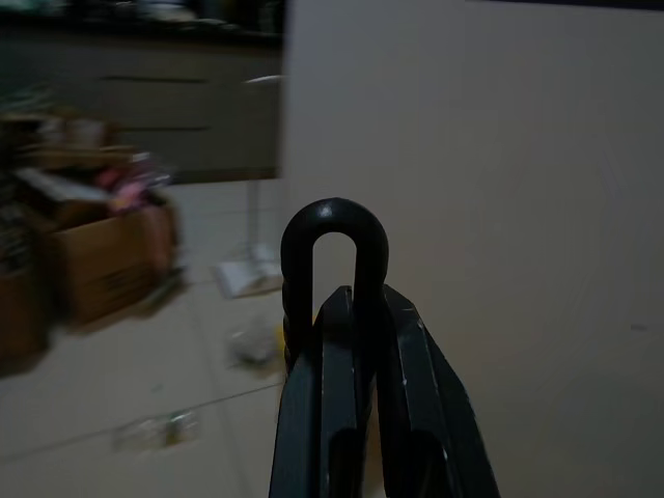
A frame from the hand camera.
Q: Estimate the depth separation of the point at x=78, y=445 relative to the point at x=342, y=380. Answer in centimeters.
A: 80
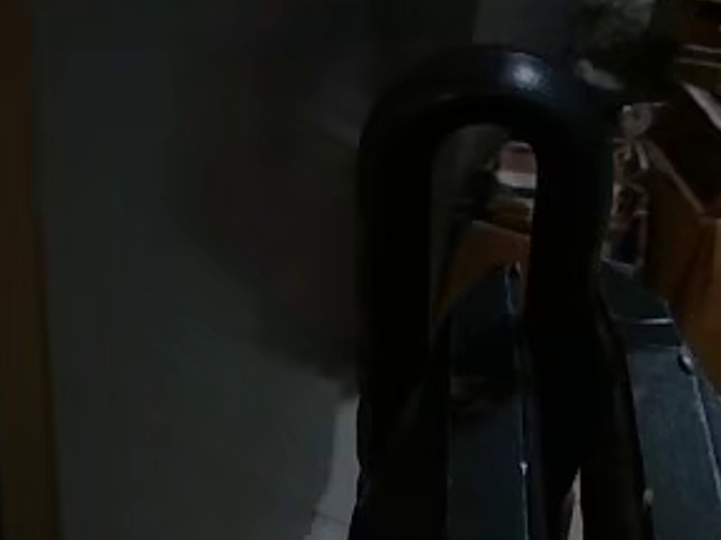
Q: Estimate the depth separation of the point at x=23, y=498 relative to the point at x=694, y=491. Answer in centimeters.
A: 60
